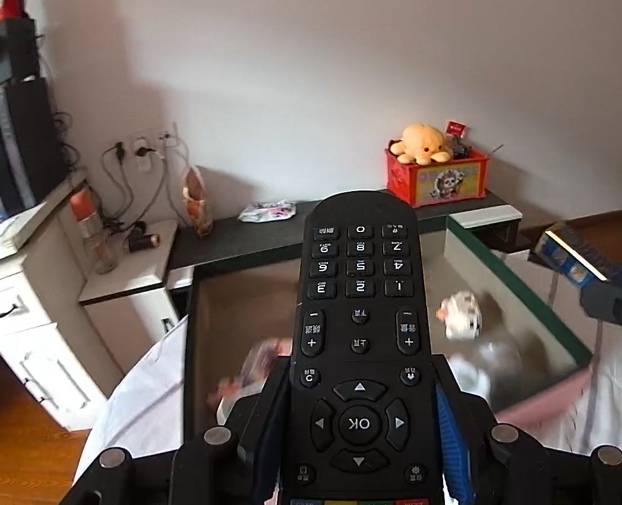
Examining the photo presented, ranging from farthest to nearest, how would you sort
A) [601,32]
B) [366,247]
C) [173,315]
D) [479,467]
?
[601,32] > [173,315] > [366,247] > [479,467]

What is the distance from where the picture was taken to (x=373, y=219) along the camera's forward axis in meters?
0.136

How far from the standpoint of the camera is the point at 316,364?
0.103 metres

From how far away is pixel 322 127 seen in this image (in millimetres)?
1220

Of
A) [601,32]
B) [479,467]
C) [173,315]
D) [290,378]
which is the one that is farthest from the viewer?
[601,32]

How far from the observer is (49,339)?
79.4cm

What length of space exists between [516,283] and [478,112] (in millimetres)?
1264

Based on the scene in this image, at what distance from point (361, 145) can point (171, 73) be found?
0.715 m

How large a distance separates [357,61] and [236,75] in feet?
1.335

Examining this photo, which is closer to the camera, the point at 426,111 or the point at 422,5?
the point at 422,5

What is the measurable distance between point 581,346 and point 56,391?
1.274m

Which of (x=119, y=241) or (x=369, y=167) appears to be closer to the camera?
(x=119, y=241)

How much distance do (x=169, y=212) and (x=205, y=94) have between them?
0.428m

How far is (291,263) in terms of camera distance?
0.367 m

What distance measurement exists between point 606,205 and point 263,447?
2399 millimetres

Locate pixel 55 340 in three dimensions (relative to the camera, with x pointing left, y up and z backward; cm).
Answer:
(70.8, -22.3, -80.2)

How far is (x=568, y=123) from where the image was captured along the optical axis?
1.355 metres

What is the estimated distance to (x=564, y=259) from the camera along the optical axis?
14.2 cm

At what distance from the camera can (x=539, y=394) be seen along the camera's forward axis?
7.23 inches

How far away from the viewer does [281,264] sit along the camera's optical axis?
14.40 inches

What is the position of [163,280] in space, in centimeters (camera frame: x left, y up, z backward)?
(42.2, -7.4, -97.9)

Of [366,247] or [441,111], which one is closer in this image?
[366,247]

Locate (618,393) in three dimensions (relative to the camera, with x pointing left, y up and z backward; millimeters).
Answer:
(-249, -115, -204)
